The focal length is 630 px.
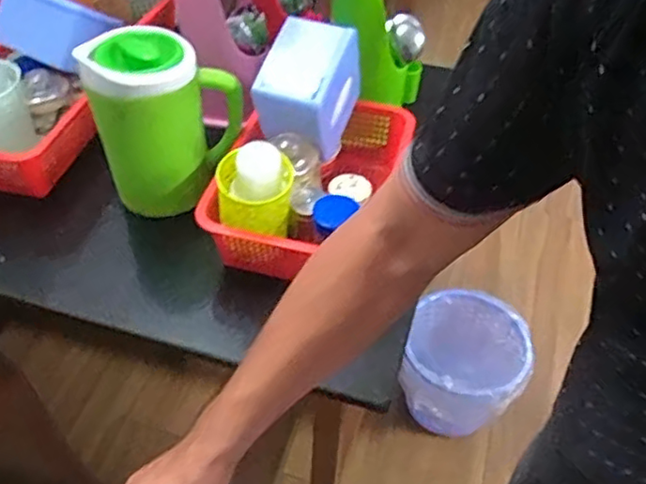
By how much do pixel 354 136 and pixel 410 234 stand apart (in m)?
0.448

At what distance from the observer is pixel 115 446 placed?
124.2 cm

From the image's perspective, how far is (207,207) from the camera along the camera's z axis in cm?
71.0

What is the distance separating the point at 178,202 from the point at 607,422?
58.0 centimetres

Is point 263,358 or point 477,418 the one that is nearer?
point 263,358

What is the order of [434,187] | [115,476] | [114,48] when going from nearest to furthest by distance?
[434,187], [114,48], [115,476]

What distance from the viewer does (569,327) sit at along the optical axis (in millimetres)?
1478

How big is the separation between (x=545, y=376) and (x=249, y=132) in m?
0.962

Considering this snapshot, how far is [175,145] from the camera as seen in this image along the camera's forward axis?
759 millimetres

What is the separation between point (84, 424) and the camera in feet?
4.217

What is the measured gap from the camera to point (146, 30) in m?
0.731

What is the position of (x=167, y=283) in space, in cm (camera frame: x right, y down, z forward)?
(-19.5, 5.2, 77.7)

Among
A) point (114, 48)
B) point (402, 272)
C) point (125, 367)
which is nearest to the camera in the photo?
point (402, 272)

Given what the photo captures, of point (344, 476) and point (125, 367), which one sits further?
point (125, 367)

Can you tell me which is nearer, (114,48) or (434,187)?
(434,187)

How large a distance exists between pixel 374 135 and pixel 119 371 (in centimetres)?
85.6

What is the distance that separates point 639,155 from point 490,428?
3.708ft

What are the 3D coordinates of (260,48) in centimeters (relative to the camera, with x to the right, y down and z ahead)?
(-9.0, -27.9, 89.7)

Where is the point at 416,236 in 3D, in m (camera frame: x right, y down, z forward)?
(0.067, -0.004, 0.453)

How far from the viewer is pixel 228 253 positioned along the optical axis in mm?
750

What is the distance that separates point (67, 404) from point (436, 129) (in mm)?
1186

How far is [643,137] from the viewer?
0.912 feet

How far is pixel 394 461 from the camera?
1.251 m
